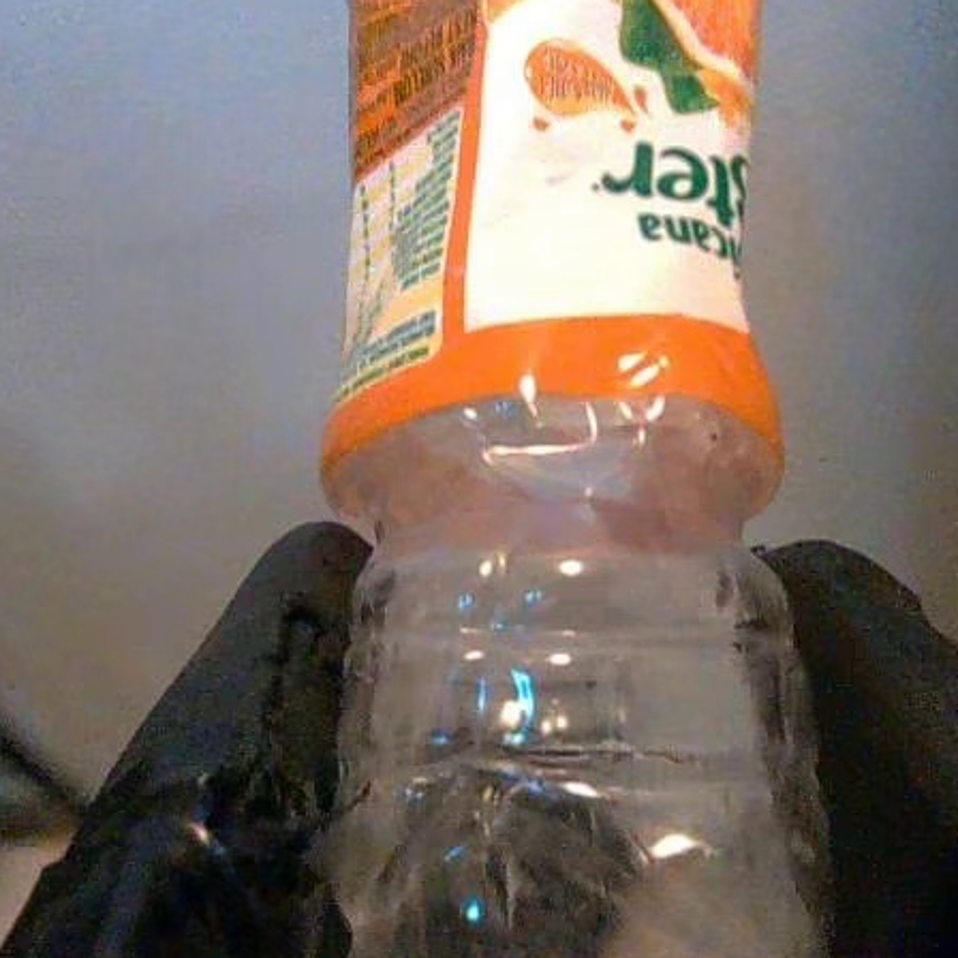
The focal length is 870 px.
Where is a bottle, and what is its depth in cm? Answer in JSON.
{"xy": [582, 835], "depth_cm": 6.4}
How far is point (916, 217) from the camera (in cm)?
35.4
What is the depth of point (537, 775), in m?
0.07
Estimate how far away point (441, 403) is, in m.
0.07
